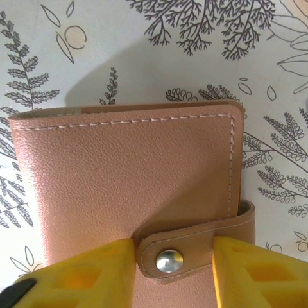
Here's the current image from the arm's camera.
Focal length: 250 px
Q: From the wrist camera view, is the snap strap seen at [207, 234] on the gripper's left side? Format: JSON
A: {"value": false}
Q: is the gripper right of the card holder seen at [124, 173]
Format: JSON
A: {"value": true}
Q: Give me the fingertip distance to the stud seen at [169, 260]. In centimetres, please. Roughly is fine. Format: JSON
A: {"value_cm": 1}
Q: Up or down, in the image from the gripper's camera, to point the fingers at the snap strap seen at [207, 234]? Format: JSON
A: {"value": "up"}
